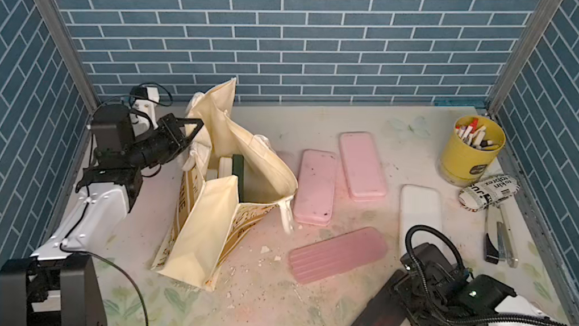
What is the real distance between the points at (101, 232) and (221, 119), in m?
0.352
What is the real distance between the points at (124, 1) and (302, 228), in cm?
69.2
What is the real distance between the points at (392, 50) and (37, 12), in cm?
89.1
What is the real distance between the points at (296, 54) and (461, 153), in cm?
48.6
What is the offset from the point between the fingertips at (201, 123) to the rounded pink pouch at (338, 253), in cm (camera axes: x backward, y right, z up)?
-10.1, 29.2, -29.1
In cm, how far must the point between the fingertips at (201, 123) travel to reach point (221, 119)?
4.3
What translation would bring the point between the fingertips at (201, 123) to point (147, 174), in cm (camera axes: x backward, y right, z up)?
8.1, -8.5, -9.8
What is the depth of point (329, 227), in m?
0.984
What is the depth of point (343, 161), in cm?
109.0
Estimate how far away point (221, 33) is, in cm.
108.6
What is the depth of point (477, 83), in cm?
122.3
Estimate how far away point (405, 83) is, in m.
1.222
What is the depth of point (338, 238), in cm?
96.0
